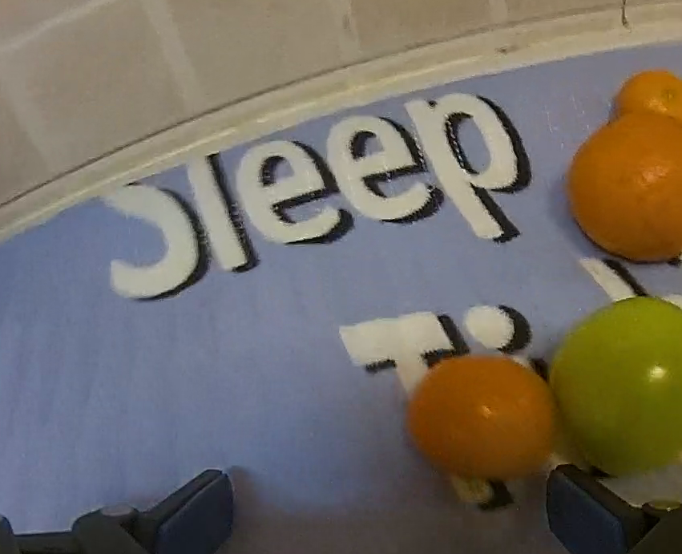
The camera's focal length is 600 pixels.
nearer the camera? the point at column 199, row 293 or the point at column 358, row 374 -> the point at column 358, row 374
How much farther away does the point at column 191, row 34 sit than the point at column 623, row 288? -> 40 millimetres
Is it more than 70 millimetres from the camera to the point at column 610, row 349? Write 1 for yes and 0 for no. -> 1
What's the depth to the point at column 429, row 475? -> 168 millimetres
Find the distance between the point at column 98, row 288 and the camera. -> 234 millimetres
